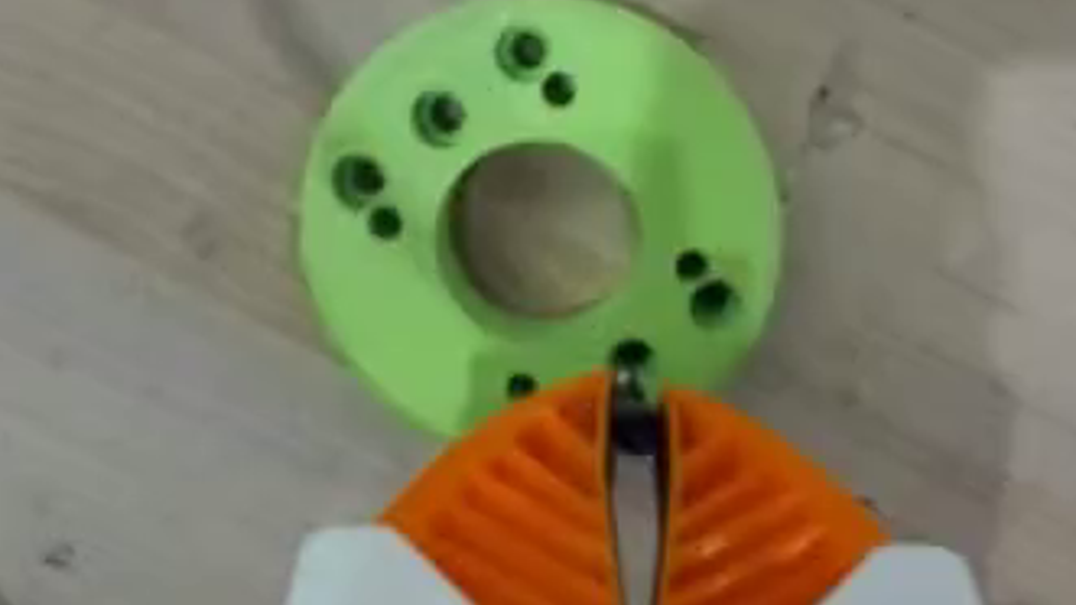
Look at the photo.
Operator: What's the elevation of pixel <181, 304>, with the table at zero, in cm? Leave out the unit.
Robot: 0.0
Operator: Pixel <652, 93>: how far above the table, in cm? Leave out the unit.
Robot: 1.9
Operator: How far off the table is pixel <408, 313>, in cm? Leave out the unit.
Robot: 2.0
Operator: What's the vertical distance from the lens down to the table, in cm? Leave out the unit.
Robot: 23.5
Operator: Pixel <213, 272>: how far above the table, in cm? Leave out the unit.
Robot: 0.0
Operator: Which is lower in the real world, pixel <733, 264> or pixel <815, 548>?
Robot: pixel <733, 264>
